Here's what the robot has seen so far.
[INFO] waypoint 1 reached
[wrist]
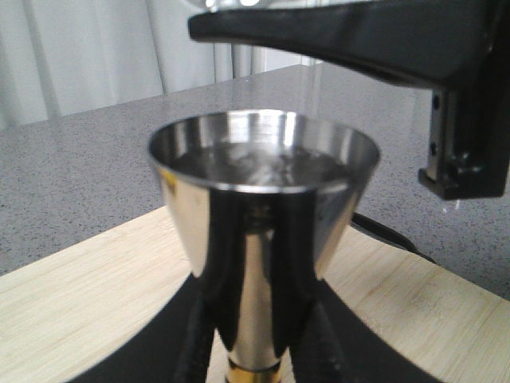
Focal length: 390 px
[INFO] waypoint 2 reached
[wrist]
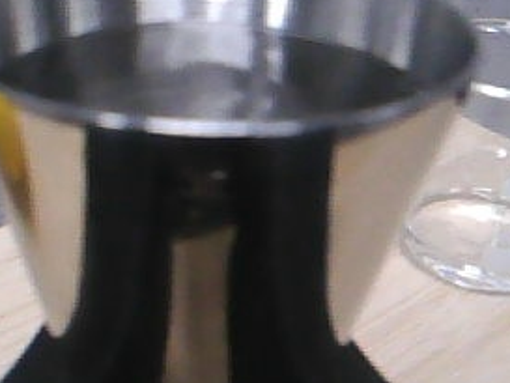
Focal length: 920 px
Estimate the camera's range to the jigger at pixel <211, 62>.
Roughly 10.1 cm from the viewpoint.
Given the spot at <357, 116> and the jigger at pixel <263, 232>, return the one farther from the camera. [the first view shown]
Probably the spot at <357, 116>.
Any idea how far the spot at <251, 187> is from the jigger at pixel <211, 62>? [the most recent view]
Straight line: 3.9 cm.
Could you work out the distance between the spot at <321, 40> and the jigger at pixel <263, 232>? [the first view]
It comes to 5.7 cm.
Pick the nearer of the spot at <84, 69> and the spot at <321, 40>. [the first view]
Should be the spot at <321, 40>.
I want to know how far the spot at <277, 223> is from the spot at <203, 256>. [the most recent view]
They're about 0.6 cm apart.
